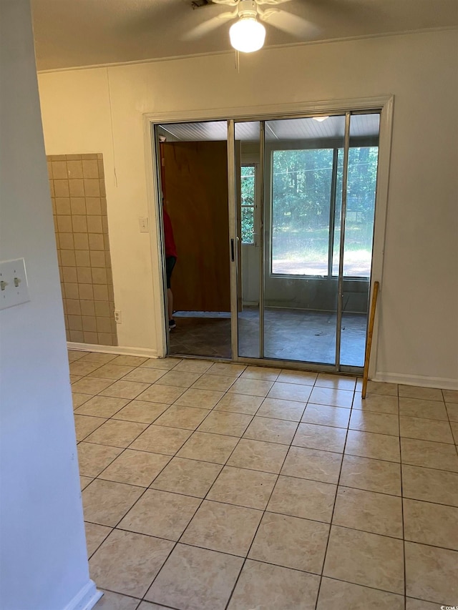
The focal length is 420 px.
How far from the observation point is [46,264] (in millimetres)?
1193

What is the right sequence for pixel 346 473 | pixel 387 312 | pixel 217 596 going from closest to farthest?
pixel 217 596, pixel 346 473, pixel 387 312

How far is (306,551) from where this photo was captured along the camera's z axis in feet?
5.40

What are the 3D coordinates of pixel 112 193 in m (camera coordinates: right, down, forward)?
(-0.99, -0.95, 3.55)

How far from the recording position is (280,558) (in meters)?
1.62

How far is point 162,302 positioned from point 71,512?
243 cm

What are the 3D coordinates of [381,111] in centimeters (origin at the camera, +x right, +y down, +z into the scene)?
(104, -133, 286)

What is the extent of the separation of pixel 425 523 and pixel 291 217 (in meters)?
2.28

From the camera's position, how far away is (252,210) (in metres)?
3.38

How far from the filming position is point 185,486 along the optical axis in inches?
80.2

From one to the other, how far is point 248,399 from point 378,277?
1.29 meters

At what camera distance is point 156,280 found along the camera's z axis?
3.62 metres

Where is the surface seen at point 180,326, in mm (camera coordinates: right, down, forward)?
(-552, 246, 4773)

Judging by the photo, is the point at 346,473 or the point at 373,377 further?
the point at 373,377

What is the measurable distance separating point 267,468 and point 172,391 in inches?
44.9

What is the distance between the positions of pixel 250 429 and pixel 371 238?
5.49 ft

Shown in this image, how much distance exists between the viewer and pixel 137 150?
3.42 meters

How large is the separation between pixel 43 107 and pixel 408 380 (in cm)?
373

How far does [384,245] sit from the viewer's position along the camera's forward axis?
9.84ft

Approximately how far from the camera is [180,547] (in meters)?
1.68

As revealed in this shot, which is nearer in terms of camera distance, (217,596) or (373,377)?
(217,596)

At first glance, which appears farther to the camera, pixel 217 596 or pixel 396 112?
pixel 396 112

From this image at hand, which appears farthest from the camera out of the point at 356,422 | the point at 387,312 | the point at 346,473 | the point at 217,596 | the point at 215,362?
the point at 215,362
